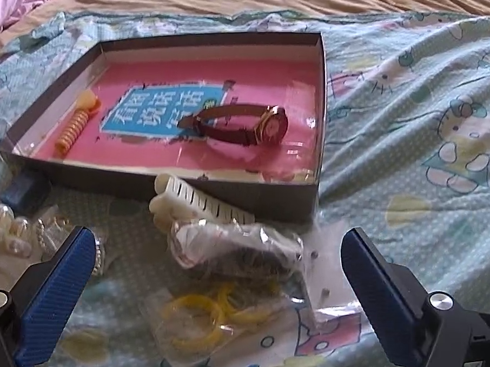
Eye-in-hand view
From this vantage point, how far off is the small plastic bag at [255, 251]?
17.6 cm

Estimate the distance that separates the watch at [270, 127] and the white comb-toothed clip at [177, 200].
10.9 cm

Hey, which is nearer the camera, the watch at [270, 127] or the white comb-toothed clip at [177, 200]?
The white comb-toothed clip

